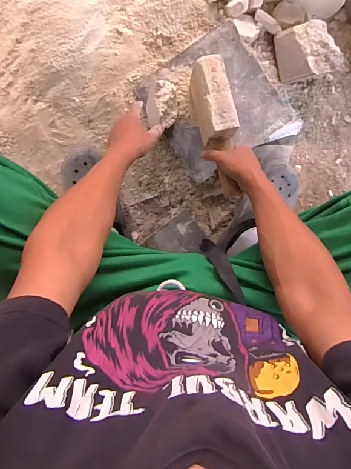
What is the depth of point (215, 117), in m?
0.617
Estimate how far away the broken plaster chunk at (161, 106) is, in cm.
66.9
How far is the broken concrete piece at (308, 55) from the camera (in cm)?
72.8
